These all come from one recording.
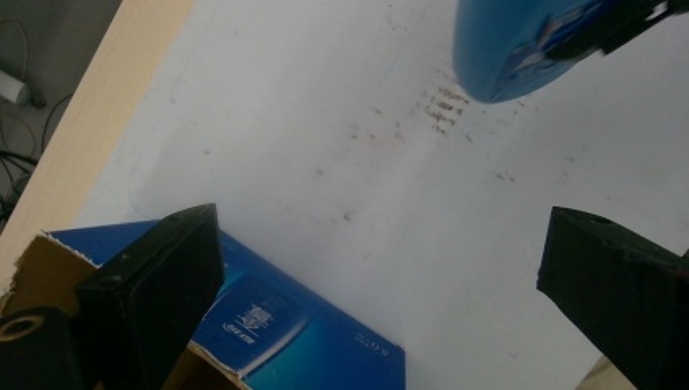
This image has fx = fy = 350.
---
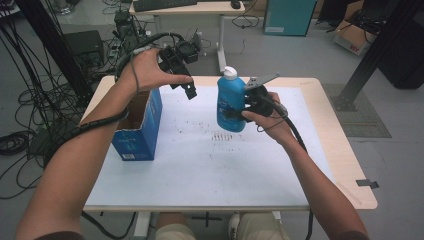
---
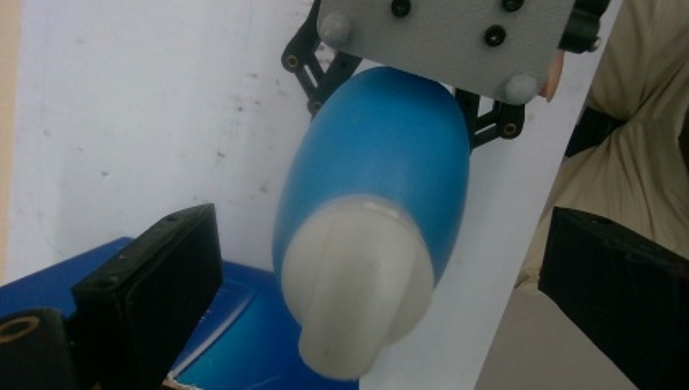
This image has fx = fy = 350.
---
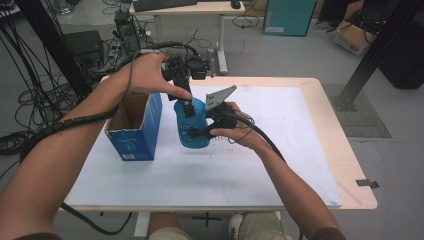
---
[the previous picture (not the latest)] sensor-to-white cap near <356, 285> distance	7.7 cm
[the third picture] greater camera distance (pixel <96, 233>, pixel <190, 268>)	Pixel <96, 233>
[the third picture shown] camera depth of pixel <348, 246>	7.9 cm
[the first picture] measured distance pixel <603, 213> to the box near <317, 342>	26.8 cm
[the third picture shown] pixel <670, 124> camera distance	47.4 cm
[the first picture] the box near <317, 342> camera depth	26.5 cm
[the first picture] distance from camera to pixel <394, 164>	32.9 cm
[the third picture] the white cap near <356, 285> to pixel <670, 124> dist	60.2 cm
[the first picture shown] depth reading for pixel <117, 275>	6.3 cm
